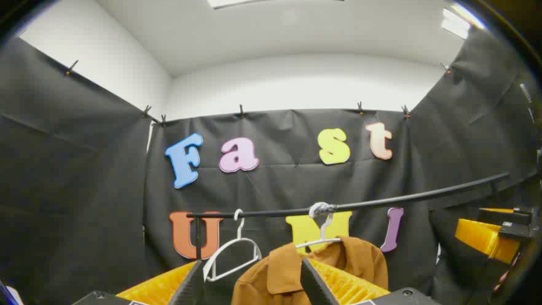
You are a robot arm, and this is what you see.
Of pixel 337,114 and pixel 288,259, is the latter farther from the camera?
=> no
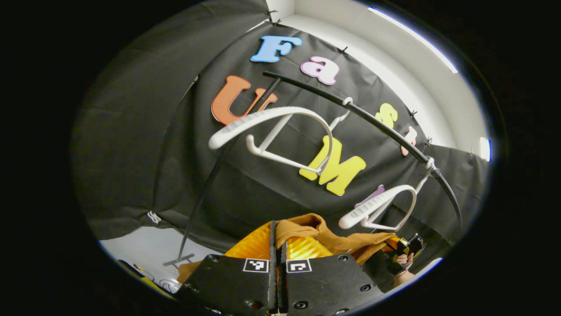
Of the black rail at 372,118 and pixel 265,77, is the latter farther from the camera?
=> yes
